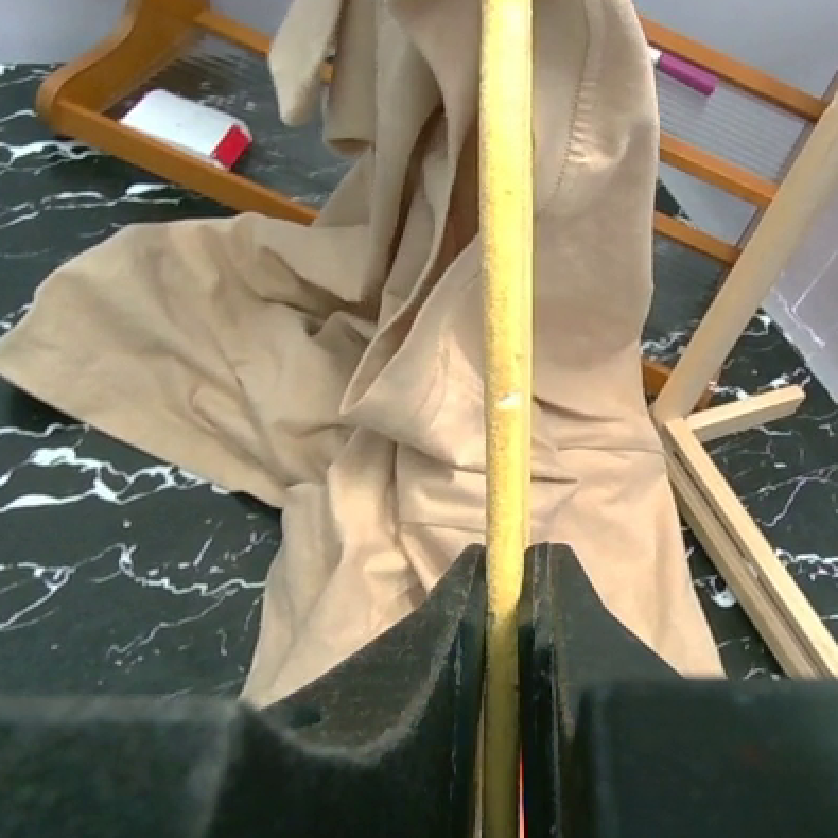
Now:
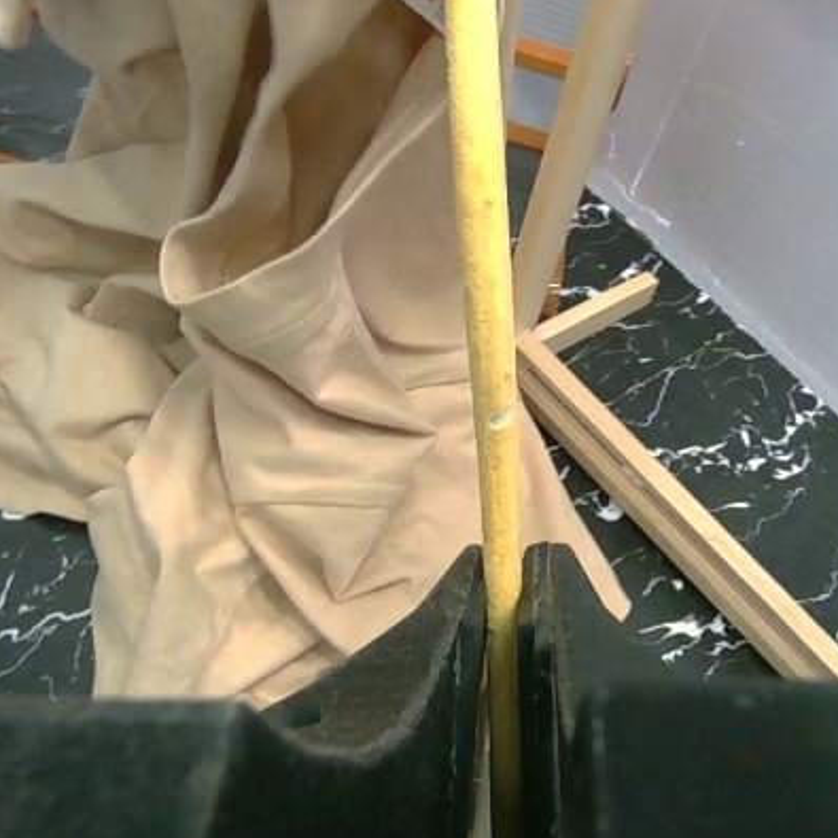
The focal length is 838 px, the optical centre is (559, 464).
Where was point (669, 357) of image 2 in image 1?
[803, 467]
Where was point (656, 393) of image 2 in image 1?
[785, 498]
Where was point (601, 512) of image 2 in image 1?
[716, 596]
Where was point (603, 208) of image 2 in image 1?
[764, 320]
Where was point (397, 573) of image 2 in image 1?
hidden
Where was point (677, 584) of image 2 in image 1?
[775, 679]
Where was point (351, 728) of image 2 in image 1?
on the gripper
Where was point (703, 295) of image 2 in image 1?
out of view
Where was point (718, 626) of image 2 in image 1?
hidden
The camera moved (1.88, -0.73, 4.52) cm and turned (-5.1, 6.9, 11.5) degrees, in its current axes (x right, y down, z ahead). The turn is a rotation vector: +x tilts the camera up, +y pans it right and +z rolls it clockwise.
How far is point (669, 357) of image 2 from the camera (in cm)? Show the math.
Match in image 1: (803, 467)
Lens distortion: small
With the camera's turn undone = (803, 467) rotated by (5.1, -6.9, -11.5) degrees = (687, 356)
Shift in x = 687 - 669 = 18 px
Pixels from centre = 687 - 559 = 128 px
Depth = (focal length * move right - pixels from centre * move ahead) / shift = (838 * 1.88 - 128 * 4.52) / 18 = (1575.44 - 578.56) / 18 = 996.88 / 18 = 55.4 cm
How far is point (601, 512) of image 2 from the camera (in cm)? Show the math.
Match in image 1: (716, 596)
Lens distortion: small
With the camera's turn undone = (716, 596) rotated by (5.1, -6.9, -11.5) degrees = (628, 496)
Shift in x = 628 - 601 = 27 px
Pixels from centre = 628 - 559 = 69 px
Depth = (focal length * move right - pixels from centre * move ahead) / shift = (838 * 1.88 - 69 * 4.52) / 27 = (1575.44 - 311.88) / 27 = 1263.56 / 27 = 46.8 cm
